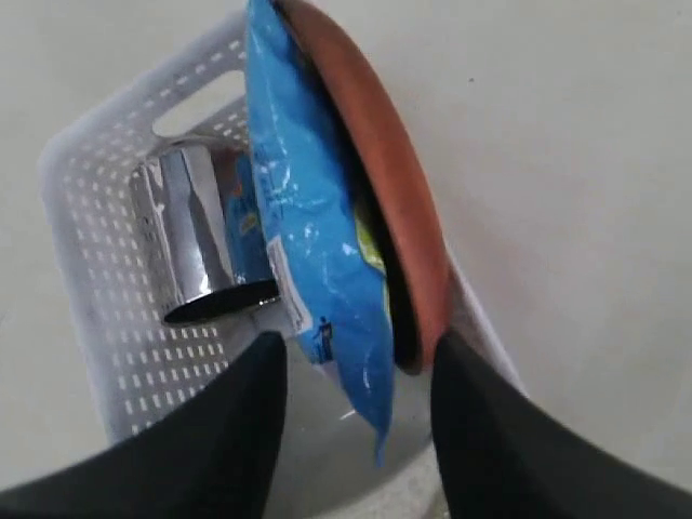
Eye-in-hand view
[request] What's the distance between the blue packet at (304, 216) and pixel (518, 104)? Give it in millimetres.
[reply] 162 millimetres
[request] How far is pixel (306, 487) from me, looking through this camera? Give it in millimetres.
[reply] 260 millimetres
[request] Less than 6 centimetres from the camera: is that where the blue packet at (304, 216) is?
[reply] no
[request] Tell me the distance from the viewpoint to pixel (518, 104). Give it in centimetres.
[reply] 25.7 centimetres
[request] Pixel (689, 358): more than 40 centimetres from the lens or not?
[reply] no
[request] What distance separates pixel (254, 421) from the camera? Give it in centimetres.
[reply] 9.4 centimetres
